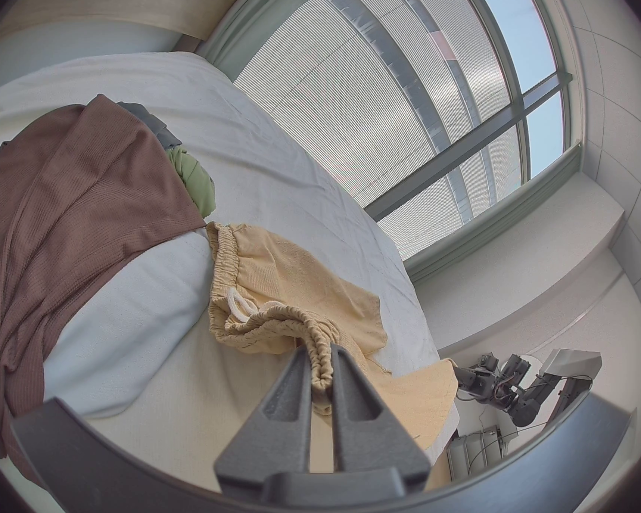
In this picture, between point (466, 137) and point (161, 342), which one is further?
point (466, 137)

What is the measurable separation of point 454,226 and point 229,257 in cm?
204.4

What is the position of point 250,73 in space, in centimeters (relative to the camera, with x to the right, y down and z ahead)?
(-37.9, -99.0, 75.3)

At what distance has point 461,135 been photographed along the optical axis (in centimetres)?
112.3

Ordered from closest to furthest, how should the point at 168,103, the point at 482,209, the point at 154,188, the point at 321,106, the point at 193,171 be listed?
the point at 154,188 < the point at 193,171 < the point at 168,103 < the point at 321,106 < the point at 482,209

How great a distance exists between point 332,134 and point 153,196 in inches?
46.54

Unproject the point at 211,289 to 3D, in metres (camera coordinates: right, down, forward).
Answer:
(-0.121, 0.038, 0.197)

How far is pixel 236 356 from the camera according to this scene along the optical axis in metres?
0.22

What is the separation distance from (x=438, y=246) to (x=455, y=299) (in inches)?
23.87

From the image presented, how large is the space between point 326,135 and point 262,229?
3.534 ft

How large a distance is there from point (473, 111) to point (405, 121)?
605mm

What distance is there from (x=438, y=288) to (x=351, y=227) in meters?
1.62

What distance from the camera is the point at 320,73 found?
806 millimetres

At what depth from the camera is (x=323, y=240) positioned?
1.864ft

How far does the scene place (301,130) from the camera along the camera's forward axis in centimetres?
104.7

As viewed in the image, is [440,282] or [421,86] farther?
[440,282]

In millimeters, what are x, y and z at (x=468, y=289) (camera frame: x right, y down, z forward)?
(1540, 354, 1713)

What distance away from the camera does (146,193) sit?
16.8cm

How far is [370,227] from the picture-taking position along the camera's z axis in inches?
47.77

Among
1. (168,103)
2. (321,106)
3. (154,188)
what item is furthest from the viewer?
(321,106)

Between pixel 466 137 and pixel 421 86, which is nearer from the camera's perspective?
pixel 421 86

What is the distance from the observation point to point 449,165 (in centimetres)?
119.7

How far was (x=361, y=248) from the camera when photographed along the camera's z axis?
0.81 metres
